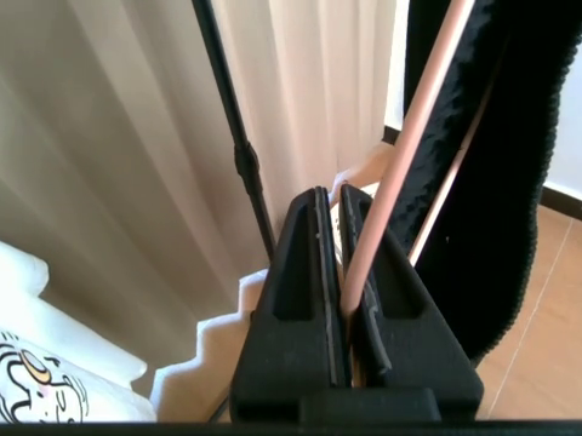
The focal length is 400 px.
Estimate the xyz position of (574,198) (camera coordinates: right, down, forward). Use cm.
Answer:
(100.9, -7.1, 136.6)

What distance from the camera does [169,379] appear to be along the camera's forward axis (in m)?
1.22

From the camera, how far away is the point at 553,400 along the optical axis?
105.7cm

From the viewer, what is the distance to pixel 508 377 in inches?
43.79

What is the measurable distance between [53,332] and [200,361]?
76.7cm

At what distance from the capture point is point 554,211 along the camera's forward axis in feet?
4.75

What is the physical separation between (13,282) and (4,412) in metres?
0.16

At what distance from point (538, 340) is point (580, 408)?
0.20 metres

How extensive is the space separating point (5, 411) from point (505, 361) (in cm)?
120.3

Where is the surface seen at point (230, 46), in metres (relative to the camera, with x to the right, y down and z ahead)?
(-0.121, -0.349, 0.805)

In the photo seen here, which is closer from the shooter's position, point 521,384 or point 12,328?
point 12,328

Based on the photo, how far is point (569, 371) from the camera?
1097 millimetres

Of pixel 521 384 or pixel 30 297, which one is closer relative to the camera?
pixel 30 297

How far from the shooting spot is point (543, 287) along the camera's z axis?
1271mm

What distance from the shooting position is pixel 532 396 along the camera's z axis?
3.514ft

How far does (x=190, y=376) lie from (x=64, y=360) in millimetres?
735

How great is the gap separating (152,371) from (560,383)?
3.840ft

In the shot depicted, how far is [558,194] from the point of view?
139.9 centimetres

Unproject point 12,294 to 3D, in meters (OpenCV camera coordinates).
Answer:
(-0.339, 0.094, 0.489)

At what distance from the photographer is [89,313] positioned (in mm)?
848
